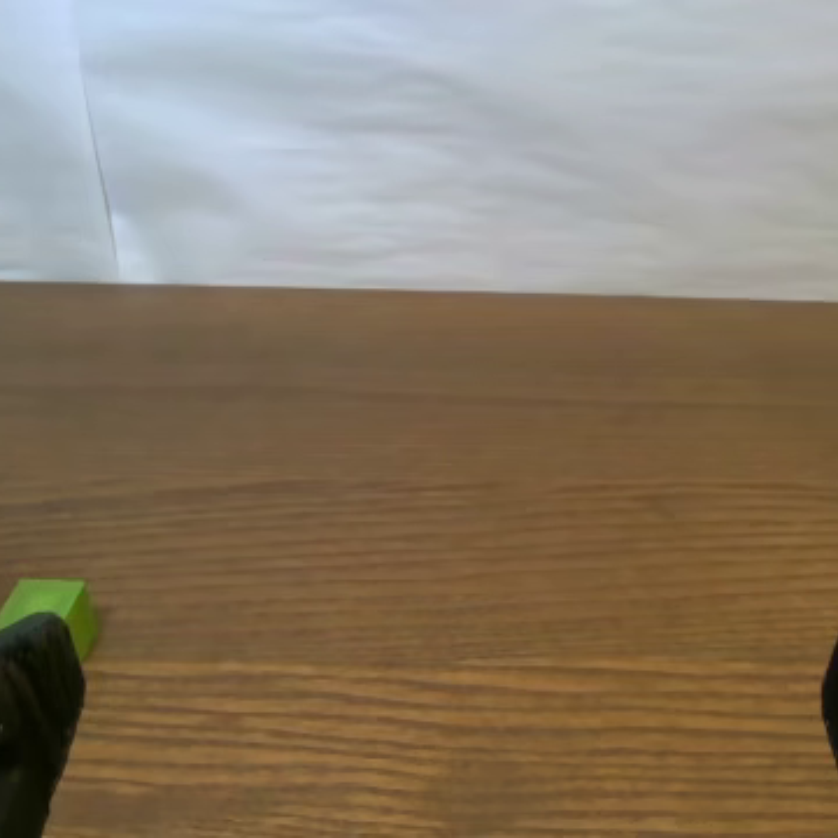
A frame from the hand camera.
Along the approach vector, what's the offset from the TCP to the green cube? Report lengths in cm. About 16.0 centimeters along the axis.
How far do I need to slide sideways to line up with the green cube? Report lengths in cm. It comes to 16.7 centimeters left.
